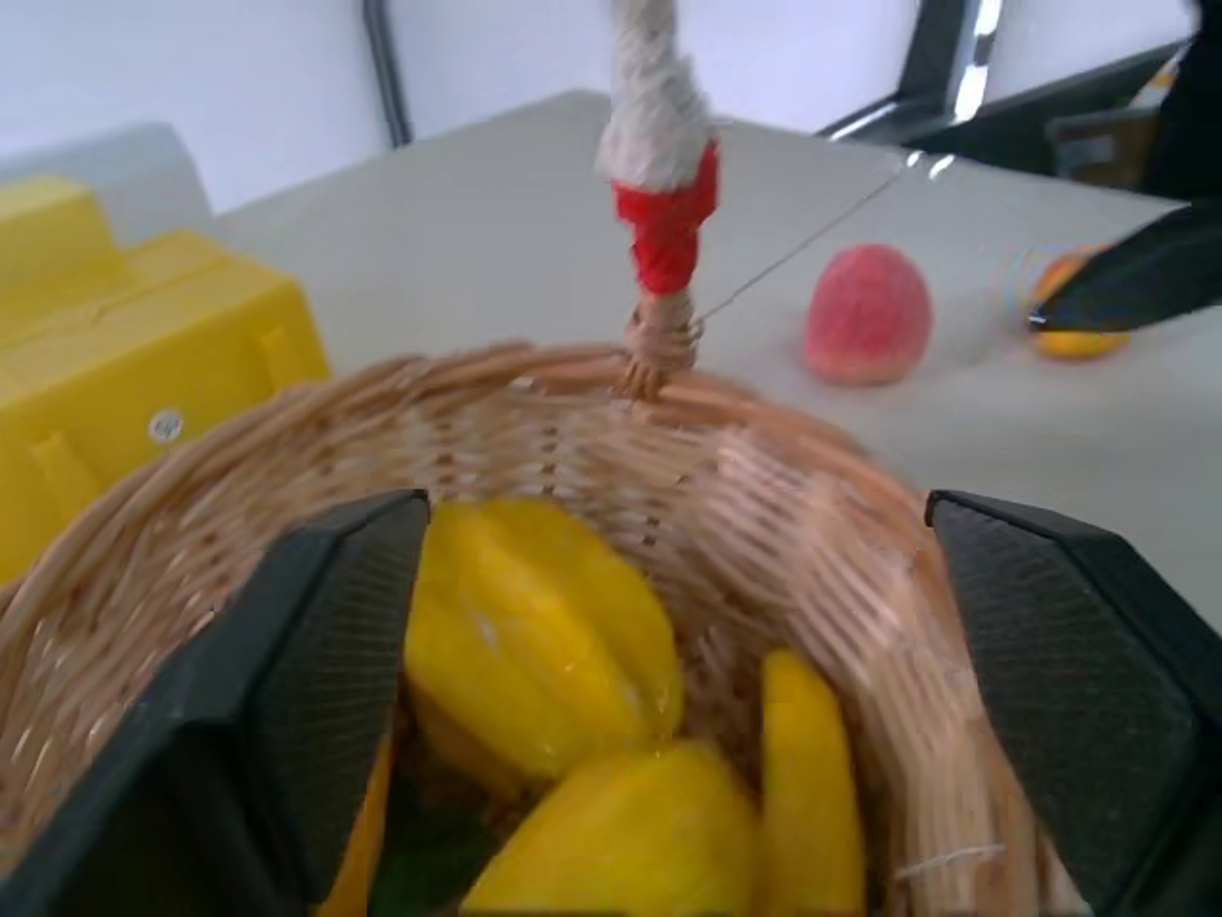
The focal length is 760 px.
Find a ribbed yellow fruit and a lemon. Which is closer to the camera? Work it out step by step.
Ribbed yellow fruit: pixel (547, 640), depth ≈ 18.6 cm
Lemon: pixel (611, 841), depth ≈ 15.0 cm
Compare the depths: 15.0 < 18.6
Closer: lemon
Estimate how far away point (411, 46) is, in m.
0.886
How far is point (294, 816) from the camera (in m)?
0.065
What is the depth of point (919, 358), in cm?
36.7
